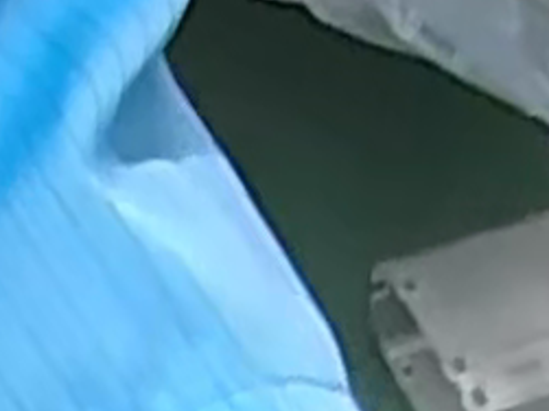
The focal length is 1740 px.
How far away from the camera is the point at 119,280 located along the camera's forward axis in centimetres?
19.7

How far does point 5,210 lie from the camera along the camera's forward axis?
0.204 metres

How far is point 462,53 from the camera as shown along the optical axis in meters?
0.266

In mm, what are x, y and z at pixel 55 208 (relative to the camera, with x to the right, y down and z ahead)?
(-26, 0, 203)

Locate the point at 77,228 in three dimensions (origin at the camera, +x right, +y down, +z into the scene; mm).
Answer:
(-23, 3, 201)

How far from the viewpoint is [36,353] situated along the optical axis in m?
0.193

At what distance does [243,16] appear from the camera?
0.284m

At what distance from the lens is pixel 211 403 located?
19.7 centimetres

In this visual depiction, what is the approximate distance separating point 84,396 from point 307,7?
4.32 inches

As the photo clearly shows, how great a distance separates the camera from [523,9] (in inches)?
9.91

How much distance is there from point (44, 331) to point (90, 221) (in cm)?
1.5

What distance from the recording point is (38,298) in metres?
0.196

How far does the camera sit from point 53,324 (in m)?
0.195

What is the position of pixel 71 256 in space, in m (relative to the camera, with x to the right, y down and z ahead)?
(-0.023, 0.006, 0.199)

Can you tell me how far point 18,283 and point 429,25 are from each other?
95 mm
